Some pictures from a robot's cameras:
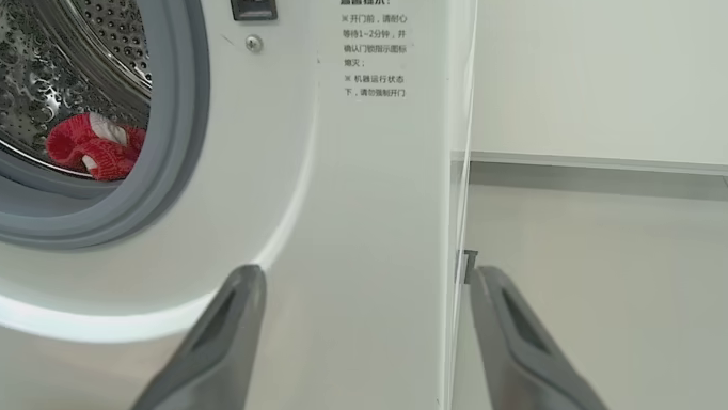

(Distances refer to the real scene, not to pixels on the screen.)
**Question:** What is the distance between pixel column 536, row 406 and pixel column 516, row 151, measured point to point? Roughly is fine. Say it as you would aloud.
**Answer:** Thirty-three inches.

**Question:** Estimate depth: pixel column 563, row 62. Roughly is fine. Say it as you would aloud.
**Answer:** Thirty-one inches.

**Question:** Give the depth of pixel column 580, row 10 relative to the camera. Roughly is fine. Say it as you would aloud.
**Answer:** Twenty-nine inches.

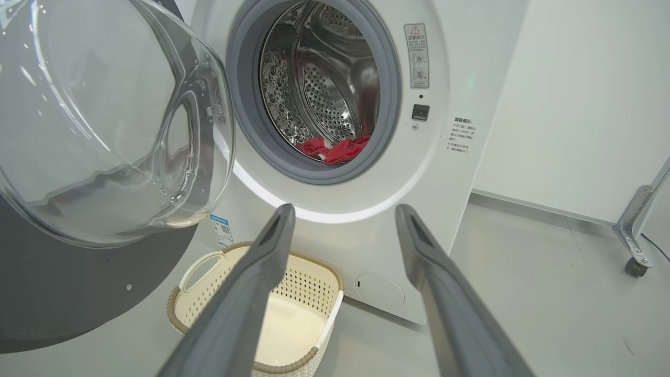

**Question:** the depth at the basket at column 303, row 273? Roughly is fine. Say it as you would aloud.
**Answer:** Twenty-one inches.

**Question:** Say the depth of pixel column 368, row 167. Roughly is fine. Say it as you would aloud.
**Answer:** Seventeen inches.

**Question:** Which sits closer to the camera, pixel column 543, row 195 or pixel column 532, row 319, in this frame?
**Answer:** Pixel column 532, row 319.

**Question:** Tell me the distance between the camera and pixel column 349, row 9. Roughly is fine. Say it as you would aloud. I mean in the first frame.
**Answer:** Eight inches.

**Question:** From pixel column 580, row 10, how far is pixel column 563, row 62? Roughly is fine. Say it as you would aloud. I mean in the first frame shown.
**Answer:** Three inches.

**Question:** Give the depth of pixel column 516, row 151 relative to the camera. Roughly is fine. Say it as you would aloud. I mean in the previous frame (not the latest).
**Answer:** Thirty-five inches.

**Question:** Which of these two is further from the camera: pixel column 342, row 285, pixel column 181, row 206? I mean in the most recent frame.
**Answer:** Pixel column 342, row 285.

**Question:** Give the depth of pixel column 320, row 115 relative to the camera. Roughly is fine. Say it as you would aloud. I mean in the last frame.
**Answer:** Thirty-one inches.

